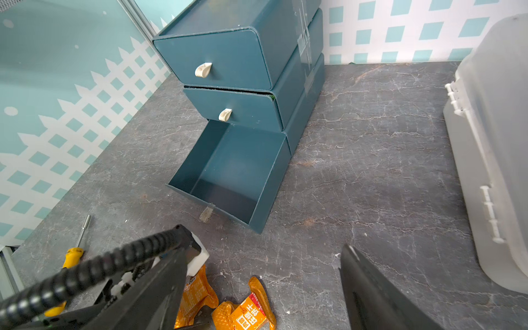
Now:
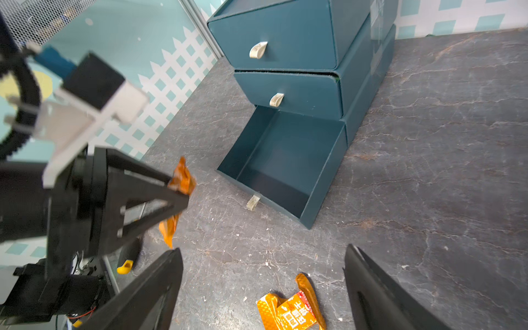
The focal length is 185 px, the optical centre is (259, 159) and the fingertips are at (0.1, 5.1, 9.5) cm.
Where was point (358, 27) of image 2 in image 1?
[288, 56]
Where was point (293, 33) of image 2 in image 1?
[233, 58]
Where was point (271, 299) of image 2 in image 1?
[225, 308]
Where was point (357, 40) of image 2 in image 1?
[289, 67]
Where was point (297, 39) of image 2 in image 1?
[237, 63]
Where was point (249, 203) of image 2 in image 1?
[202, 215]
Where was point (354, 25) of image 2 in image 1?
[284, 55]
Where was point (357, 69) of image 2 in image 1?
[291, 90]
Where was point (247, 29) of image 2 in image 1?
[191, 51]
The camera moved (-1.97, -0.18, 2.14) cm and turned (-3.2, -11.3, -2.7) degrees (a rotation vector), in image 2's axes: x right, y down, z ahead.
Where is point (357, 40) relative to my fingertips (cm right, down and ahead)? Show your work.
Same point in image 1: (289, 67)
Lens distortion: small, but non-square pixels can throw off triangulation
Depth by eye ≈ 22.2 cm
Right of the camera ≈ 11.8 cm
Down from the camera ≈ -13.3 cm
From the fingertips = (right, down, depth) − fingertips = (11.8, -13.3, 22.2) − (0.1, 5.1, 9.5) = (11.7, -18.4, 12.7) cm
If I closed now, would that point be between the fingertips? no
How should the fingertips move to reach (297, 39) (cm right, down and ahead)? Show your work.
Same point in image 1: (237, 63)
Lens distortion: small
Corrected for the turn = (237, 63) rotated by (3.2, 11.3, 2.7) degrees = (278, 50)
Disparity in x = 278 − 297 = -19 px
Pixels from centre = 278 − 259 = 19 px
Depth = (focal length × move right − pixels from centre × move ahead) ÷ disparity = (185 × (-1.97) − 19 × 2.14) ÷ (-19) = (-364.45 − 40.66) ÷ (-19) = -405.11 ÷ (-19) = 21.3 cm
Right of the camera ≈ 4.3 cm
Down from the camera ≈ -13.0 cm
From the fingertips = (right, down, depth) − fingertips = (4.3, -13.0, 21.3) − (0.1, 5.1, 9.5) = (4.2, -18.1, 11.8) cm
If I closed now, would that point be between the fingertips? no
